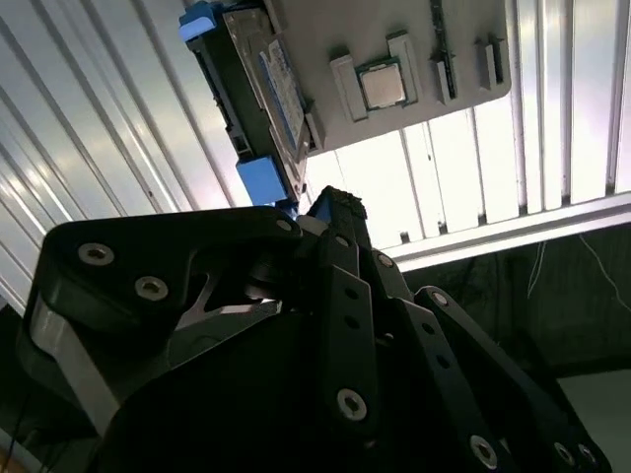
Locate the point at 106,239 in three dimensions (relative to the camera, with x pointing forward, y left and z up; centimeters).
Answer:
(7.8, 4.1, -0.1)

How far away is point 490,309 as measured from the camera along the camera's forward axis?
1.518 m

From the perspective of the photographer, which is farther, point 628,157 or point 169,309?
point 628,157

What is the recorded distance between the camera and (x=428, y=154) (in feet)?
1.206

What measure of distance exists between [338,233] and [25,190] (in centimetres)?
42.6

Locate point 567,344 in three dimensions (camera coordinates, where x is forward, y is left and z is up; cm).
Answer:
(160.0, -104.9, -45.4)

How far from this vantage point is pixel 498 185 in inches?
14.94

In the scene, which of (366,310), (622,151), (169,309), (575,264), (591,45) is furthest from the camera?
(575,264)

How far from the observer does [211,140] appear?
370mm

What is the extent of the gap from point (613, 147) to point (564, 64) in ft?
0.324

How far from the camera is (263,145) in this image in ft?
0.679

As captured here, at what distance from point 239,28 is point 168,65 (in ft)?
0.574

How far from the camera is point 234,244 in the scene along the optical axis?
0.098m

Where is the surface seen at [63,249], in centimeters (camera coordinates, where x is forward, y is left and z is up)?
(7.1, 4.6, -0.3)

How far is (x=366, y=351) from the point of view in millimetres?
77

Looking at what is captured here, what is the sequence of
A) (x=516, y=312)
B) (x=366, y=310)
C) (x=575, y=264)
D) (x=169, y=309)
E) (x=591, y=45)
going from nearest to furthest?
(x=169, y=309)
(x=366, y=310)
(x=591, y=45)
(x=575, y=264)
(x=516, y=312)

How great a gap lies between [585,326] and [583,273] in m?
0.279

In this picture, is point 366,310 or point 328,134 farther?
point 328,134

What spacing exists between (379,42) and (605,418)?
1.902 m

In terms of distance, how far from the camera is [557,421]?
3.39 inches

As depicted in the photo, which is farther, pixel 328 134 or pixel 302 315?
pixel 328 134

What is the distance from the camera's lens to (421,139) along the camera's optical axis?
0.360 meters

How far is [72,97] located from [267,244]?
349mm
